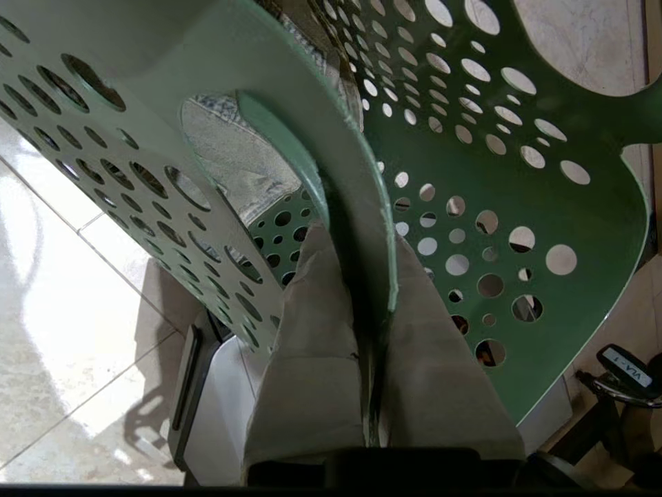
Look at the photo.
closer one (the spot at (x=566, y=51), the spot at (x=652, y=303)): the spot at (x=566, y=51)
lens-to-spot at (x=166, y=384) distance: 0.674 m
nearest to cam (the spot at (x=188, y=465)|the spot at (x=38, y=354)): the spot at (x=188, y=465)
